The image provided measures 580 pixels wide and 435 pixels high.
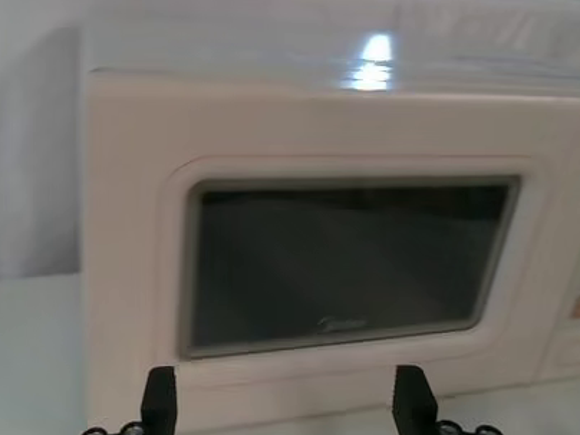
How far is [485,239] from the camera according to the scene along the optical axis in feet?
1.354

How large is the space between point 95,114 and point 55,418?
245 mm

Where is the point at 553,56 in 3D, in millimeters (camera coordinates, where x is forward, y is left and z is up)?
(801, -365, 224)

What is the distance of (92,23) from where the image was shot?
21.02 inches

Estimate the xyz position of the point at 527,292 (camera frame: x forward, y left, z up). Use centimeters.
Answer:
(44.3, -17.8, -5.6)

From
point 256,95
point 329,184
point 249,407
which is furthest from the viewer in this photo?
point 249,407

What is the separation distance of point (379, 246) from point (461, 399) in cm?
17.8

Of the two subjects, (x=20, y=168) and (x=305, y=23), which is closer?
(x=20, y=168)

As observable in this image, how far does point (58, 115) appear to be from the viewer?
55.7cm

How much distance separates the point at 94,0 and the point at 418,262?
1.275 feet

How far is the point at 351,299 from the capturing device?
0.396m

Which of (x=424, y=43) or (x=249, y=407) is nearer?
(x=249, y=407)

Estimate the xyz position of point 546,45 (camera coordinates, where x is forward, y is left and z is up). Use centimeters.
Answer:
(78.8, -35.0, 23.7)

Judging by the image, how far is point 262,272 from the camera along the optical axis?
0.358 m

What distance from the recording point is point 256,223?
33.8 centimetres

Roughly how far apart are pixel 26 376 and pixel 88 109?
10.34 inches

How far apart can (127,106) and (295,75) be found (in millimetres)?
100

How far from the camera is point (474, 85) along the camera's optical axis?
364 millimetres

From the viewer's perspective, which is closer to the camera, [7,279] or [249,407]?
[249,407]

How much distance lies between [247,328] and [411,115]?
0.555ft

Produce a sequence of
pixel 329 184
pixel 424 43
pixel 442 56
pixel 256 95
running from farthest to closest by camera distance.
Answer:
pixel 424 43 → pixel 442 56 → pixel 329 184 → pixel 256 95

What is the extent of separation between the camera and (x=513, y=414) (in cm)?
46.9

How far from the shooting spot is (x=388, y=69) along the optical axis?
0.382m
